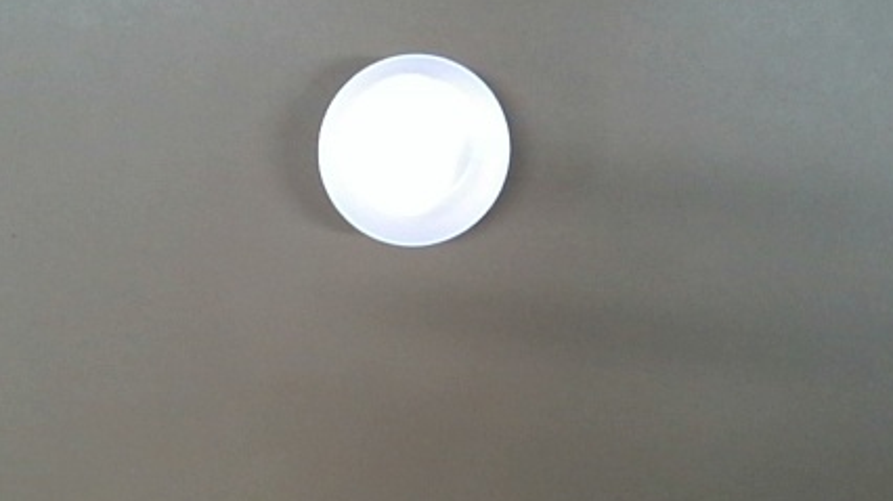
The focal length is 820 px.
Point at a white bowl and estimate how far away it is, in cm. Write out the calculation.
Location: (414, 147)
Endpoints: (317, 150), (510, 150)
Apparent size = 510 − 317 = 193 px
True size ≈ 12.7 cm
Distance = focal length × true size ÷ apparent size = 820 × 12.7 ÷ 193 = 54.0 cm
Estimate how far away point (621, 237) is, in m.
0.566
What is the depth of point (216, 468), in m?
0.608
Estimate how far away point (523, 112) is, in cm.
54.7
